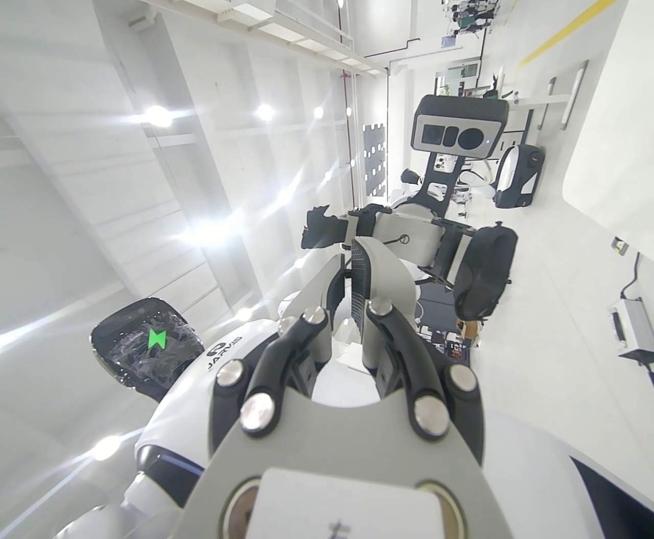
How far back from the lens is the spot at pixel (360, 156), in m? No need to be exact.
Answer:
About 7.2 metres from the camera.
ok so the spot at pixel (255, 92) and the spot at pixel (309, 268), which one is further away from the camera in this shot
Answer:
The spot at pixel (309, 268) is further away.
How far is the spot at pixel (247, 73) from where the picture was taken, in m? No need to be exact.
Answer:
About 3.8 metres from the camera.
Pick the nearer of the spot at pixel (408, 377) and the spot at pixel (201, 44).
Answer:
Pretty sure it's the spot at pixel (408, 377).
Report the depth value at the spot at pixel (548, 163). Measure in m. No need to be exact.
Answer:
The spot at pixel (548, 163) sits about 2.2 metres away.
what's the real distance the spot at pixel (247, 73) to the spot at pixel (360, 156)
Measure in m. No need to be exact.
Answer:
Estimated: 4.0 metres.
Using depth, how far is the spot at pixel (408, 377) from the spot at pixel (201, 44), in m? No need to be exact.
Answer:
I get 4.7 metres.
